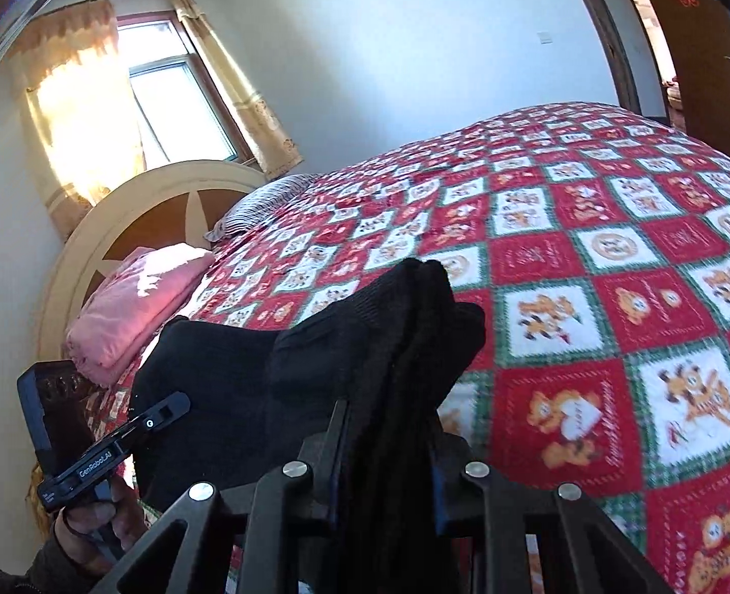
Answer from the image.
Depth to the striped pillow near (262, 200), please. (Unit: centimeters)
138.2 cm
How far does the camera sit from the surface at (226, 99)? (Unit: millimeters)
1601 mm
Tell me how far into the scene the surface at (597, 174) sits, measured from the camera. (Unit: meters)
0.376 m
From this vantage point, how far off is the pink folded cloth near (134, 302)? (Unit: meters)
0.733 m
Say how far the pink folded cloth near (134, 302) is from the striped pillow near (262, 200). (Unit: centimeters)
81.8 cm
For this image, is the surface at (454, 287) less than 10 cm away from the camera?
no
